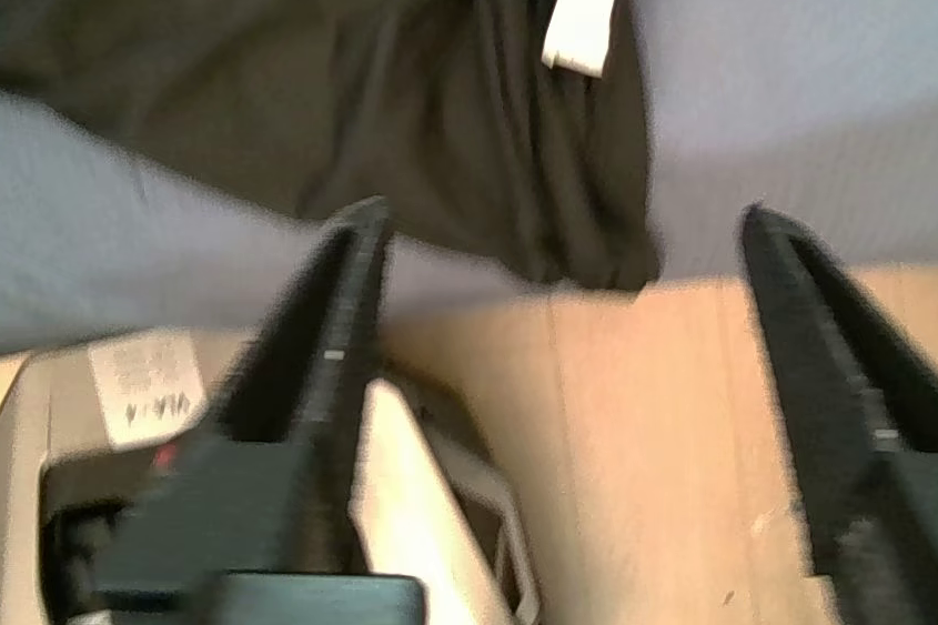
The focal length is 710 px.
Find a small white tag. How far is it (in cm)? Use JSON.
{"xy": [580, 24], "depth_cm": 26.6}
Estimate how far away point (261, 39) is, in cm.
27.2
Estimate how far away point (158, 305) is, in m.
0.321
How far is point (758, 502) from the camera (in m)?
0.915
